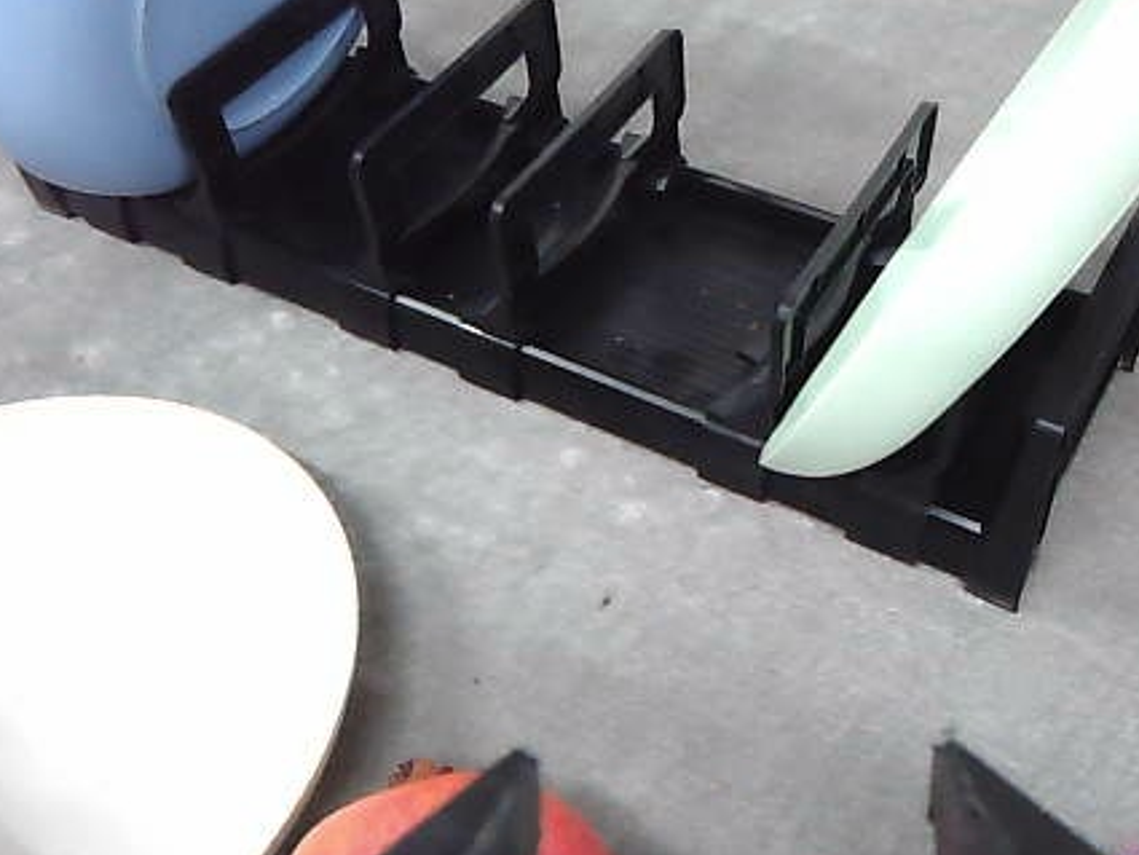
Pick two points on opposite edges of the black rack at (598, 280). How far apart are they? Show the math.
Physical size ≈ 13.0 cm
Edge pixels: (526, 399), (678, 32)
Size in the image = √((678 − 526)² + (399 − 32)²) = 397 px
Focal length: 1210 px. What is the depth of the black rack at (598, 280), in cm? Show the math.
Depth = focal length × physical size / size in the image = 1210 × 13.0 / 397 = 39.6 cm
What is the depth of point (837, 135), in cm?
48.6
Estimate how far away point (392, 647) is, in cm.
35.0
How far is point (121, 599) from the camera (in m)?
0.362
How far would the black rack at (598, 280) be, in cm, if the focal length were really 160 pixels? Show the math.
Depth = focal length × physical size / size in the image = 160 × 13.0 / 397 = 5.2 cm
